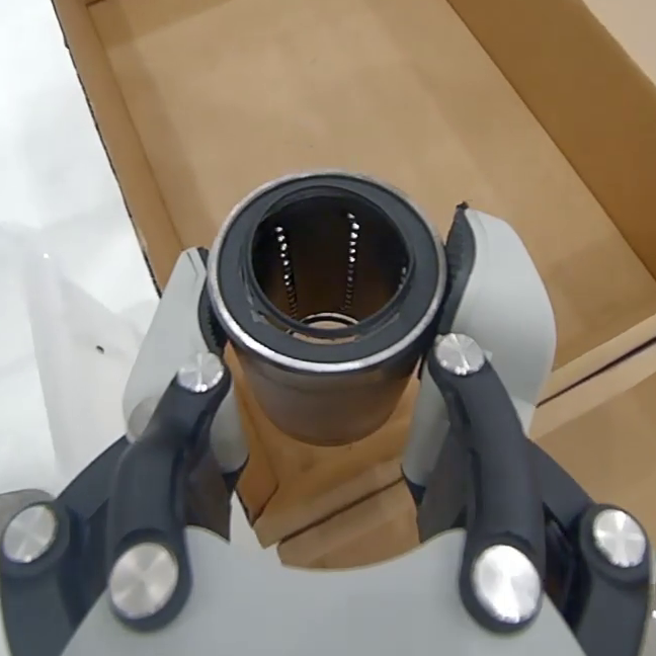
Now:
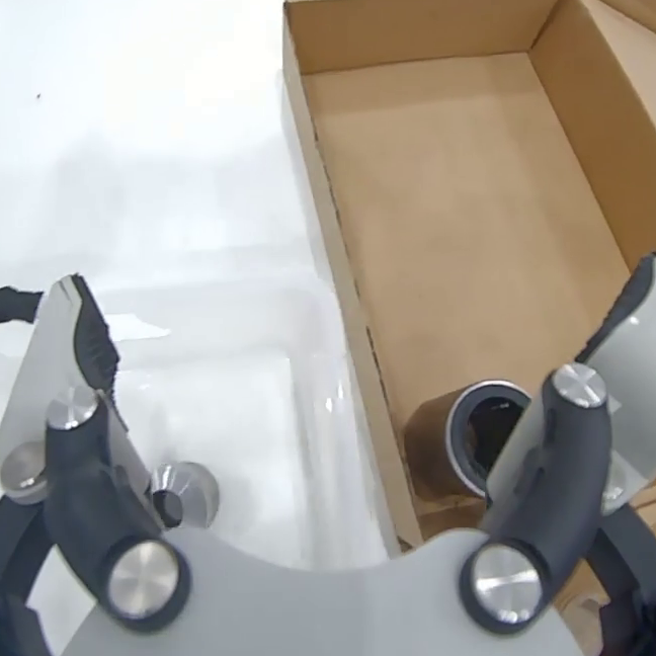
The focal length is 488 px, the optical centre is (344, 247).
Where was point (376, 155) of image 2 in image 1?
[201, 69]
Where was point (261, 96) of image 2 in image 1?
[62, 43]
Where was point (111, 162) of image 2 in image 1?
out of view
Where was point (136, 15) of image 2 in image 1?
out of view
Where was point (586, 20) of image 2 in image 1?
out of view
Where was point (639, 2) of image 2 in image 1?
out of view
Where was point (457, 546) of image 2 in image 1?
on the gripper
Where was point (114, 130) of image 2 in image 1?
out of view
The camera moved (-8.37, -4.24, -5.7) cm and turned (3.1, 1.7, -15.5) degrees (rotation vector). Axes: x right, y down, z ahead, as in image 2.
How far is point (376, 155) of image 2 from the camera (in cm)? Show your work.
Match in image 1: (201, 69)
Lens distortion: small
Corrected for the turn = (201, 69) rotated by (-3.1, -1.7, 15.5) degrees = (237, 64)
Disparity in x = 237 - 376 = -139 px
Pixels from centre = 237 - 344 = -107 px
Depth = (focal length × move right - pixels from centre × move ahead) / disparity = (488 × (-8.37) - (-107) × (-5.7)) / (-139) = (-4084.56 - 609.9) / (-139) = -4694.46 / (-139) = 33.8 cm
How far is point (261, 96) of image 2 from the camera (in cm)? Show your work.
Match in image 1: (62, 43)
Lens distortion: small
Corrected for the turn = (62, 43) rotated by (-3.1, -1.7, 15.5) degrees = (111, 2)
Disparity in x = 111 - 261 = -150 px
Pixels from centre = 111 - 344 = -233 px
Depth = (focal length × move right - pixels from centre × move ahead) / disparity = (488 × (-8.37) - (-233) × (-5.7)) / (-150) = (-4084.56 - 1328.1) / (-150) = -5412.66 / (-150) = 36.1 cm
